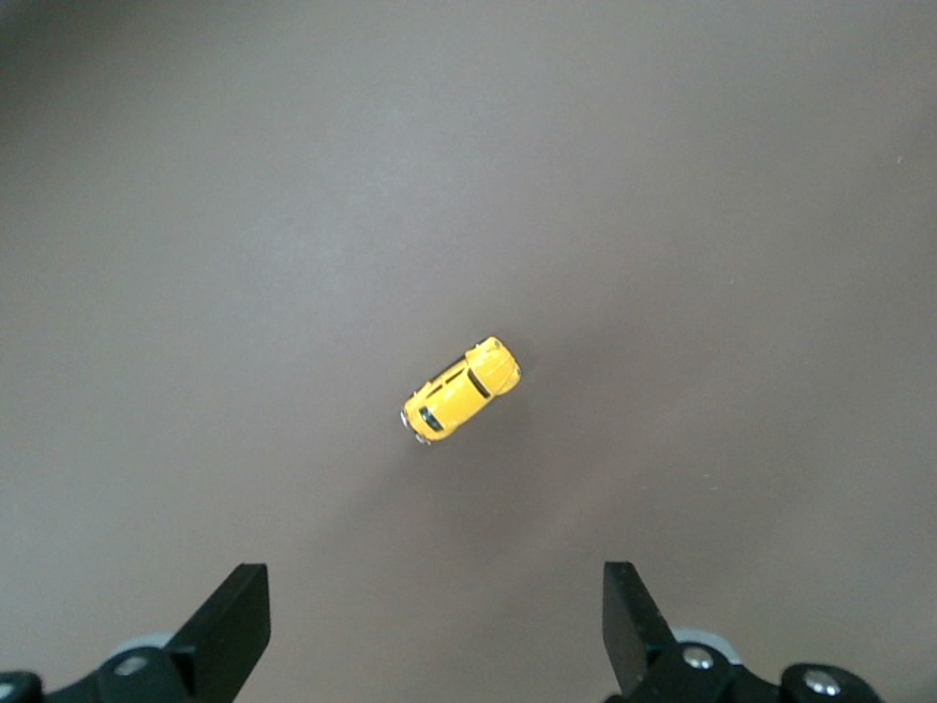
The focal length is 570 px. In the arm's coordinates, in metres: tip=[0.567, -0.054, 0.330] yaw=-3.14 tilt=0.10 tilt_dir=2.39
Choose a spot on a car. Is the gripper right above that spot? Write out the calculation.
Car: at (464, 391)
Where the gripper would land: (431, 367)
Offset right in the picture ≈ 0.027 m
Offset up in the picture ≈ -0.016 m
Picture right, in the arm's axes = (cos(yaw), sin(yaw)) = (cos(-3.14), sin(-3.14)) = (-1.000, -0.002)
Picture up, in the arm's axes = (-sin(yaw), cos(yaw)) = (0.002, -1.000)
Move = offset right * picture right + offset up * picture up = 0.027 * (-1.000, -0.002) + (-0.016) * (0.002, -1.000) = (-0.027, 0.016) m
Goal = tip + move = (0.567, -0.054) + (-0.027, 0.016) = (0.540, -0.038) m
Length of the move = sqrt((-0.027)^2 + 0.016^2) = 0.031 m
Lined up (within 0.02 m)? 0.031 >= 0.02, so no
